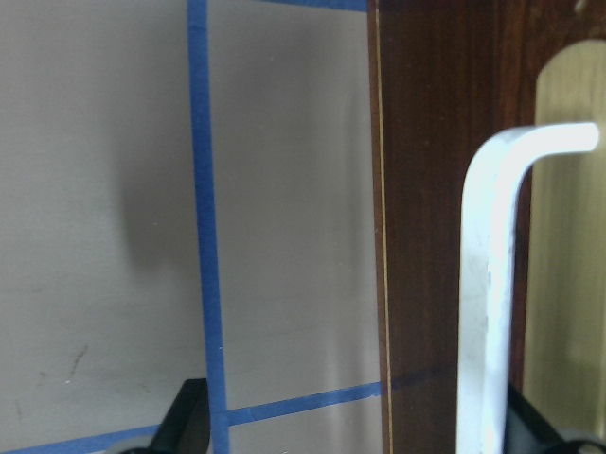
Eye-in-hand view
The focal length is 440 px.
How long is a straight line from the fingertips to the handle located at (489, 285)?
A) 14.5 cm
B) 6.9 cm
B

